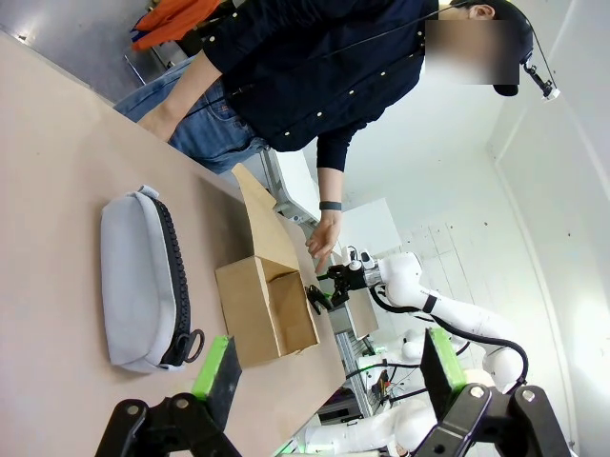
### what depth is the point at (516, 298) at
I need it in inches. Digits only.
117.2

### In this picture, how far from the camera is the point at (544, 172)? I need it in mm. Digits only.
2351

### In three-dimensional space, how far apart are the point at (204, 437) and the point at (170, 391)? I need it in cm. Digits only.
37.0

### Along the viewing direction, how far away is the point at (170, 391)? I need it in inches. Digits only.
15.2

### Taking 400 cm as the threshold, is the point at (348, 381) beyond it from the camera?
No

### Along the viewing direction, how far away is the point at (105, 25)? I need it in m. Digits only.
1.600

